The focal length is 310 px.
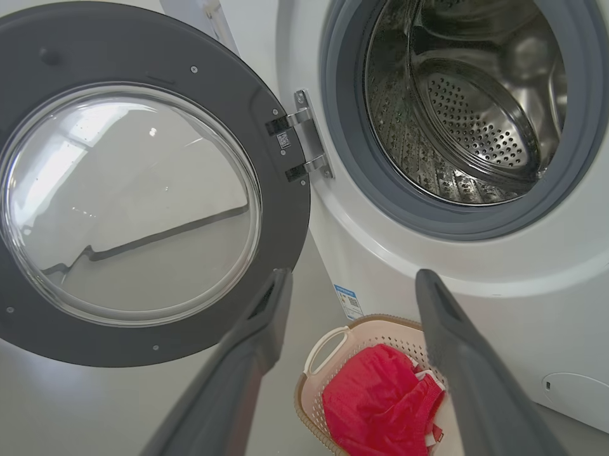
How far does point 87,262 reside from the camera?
0.394 m

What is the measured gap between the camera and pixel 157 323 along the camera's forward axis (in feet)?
1.435

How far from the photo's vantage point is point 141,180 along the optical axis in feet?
1.281

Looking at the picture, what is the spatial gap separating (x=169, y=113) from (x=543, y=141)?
23.88 inches

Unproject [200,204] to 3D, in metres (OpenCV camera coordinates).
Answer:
(-0.134, -0.030, 0.422)

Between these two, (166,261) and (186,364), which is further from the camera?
(186,364)

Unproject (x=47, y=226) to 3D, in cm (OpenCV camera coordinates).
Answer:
(-28.2, -0.2, 36.8)

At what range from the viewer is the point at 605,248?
0.248 meters

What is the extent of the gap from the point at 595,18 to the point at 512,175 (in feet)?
1.438

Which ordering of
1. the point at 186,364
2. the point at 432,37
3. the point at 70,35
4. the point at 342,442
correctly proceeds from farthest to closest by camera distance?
the point at 186,364 → the point at 432,37 → the point at 342,442 → the point at 70,35

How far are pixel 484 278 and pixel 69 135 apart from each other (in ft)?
1.659

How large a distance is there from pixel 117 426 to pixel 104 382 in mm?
174

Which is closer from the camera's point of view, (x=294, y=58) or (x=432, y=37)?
(x=294, y=58)

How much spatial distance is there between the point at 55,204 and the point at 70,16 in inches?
7.65

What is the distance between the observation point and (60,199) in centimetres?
36.6

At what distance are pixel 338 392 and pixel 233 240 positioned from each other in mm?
269

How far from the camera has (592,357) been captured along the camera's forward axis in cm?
29.6

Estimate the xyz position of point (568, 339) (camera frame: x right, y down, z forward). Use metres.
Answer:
(0.292, 0.125, 0.308)

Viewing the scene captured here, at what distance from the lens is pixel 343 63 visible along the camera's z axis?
1.245 ft

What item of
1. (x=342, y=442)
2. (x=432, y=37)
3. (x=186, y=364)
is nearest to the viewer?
(x=342, y=442)

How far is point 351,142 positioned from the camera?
43.4cm

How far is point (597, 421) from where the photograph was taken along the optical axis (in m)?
0.334
